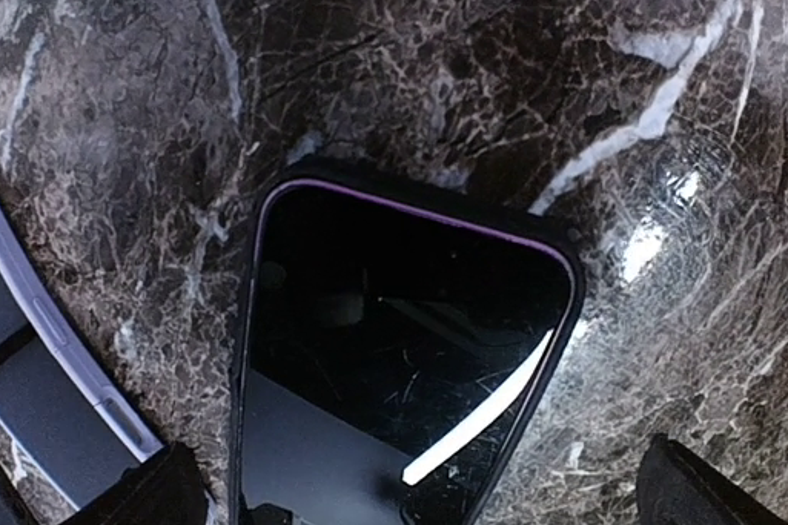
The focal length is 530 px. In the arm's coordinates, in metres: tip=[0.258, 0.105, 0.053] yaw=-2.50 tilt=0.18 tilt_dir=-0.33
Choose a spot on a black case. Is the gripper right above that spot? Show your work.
Black case: at (358, 177)
Where the gripper would land: (434, 392)
Gap right in the image: about -0.017 m
Gap up in the image: about 0.053 m
Image right, in the arm's axes = (cos(yaw), sin(yaw)) = (cos(-2.50), sin(-2.50)) = (-0.801, -0.598)
Image up, in the arm's axes = (-sin(yaw), cos(yaw)) = (0.598, -0.801)
Move = gap right * image right + gap up * image up = -0.017 * (-0.801, -0.598) + 0.053 * (0.598, -0.801) = (0.045, -0.032) m
Goal = tip + move = (0.258, 0.105) + (0.045, -0.032) = (0.303, 0.073) m
Length of the move = sqrt(0.045^2 + (-0.032)^2) = 0.055 m
Lined up (within 0.02 m)? 0.055 >= 0.02, so no
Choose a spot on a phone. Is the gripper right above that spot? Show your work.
Phone: at (409, 312)
Where the gripper would land: (434, 392)
Gap right in the image: about -0.005 m
Gap up in the image: about 0.023 m
Image right, in the arm's axes = (cos(yaw), sin(yaw)) = (cos(-2.50), sin(-2.50)) = (-0.801, -0.598)
Image up, in the arm's axes = (-sin(yaw), cos(yaw)) = (0.598, -0.801)
Move = gap right * image right + gap up * image up = -0.005 * (-0.801, -0.598) + 0.023 * (0.598, -0.801) = (0.018, -0.015) m
Goal = tip + move = (0.258, 0.105) + (0.018, -0.015) = (0.276, 0.090) m
Length of the move = sqrt(0.018^2 + (-0.015)^2) = 0.023 m
Lined up (within 0.02 m)? 0.023 >= 0.02, so no
